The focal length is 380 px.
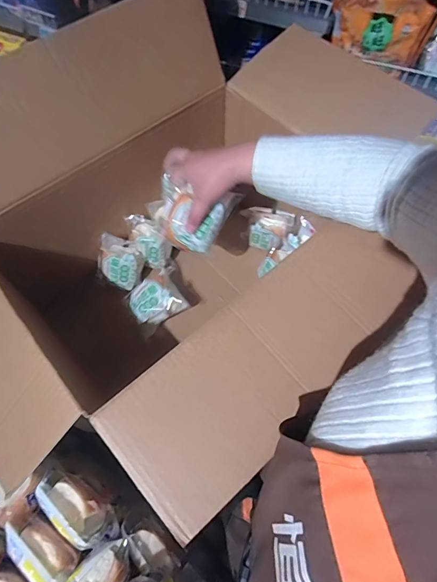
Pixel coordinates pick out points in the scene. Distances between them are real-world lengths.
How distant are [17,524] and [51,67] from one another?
61.6 centimetres

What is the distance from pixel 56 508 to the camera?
0.496m

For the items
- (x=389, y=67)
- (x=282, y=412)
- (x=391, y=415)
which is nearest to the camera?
(x=391, y=415)

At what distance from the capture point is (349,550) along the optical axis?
239mm

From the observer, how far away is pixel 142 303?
2.235 ft

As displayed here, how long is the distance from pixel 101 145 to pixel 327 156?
349 millimetres

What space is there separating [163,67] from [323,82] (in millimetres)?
263

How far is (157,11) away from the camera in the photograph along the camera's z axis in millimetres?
572

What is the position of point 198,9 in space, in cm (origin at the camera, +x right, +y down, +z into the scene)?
(-3.2, -43.6, 58.9)

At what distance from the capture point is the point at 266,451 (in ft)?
1.356

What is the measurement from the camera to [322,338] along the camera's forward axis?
1.538ft

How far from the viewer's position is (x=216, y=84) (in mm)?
655

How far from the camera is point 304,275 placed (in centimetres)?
49.6

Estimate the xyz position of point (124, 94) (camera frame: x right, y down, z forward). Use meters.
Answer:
(-0.146, -0.303, 0.581)

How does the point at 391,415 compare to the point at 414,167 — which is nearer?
the point at 391,415

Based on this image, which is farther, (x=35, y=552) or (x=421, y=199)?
(x=35, y=552)

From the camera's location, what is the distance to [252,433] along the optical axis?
1.385ft

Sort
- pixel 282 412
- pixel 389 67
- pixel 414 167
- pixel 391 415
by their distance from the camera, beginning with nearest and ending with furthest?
pixel 391 415 → pixel 414 167 → pixel 282 412 → pixel 389 67

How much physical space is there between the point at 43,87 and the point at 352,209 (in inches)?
17.31

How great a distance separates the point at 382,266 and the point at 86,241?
1.712ft

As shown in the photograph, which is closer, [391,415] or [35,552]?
[391,415]

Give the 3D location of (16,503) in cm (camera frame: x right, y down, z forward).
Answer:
(-27.7, 29.2, 49.9)

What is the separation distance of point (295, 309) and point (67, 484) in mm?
400
